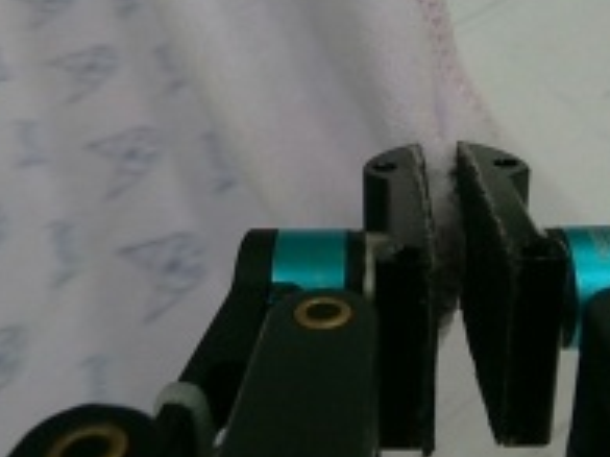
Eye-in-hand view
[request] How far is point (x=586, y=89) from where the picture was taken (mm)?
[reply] 222 mm
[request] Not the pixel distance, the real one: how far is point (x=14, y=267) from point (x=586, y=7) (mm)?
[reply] 221 mm
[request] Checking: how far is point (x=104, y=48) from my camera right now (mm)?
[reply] 278 mm
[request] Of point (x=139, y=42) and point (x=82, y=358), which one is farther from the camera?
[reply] point (x=139, y=42)
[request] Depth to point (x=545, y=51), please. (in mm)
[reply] 233 mm
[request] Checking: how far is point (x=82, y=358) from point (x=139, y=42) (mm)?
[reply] 129 mm
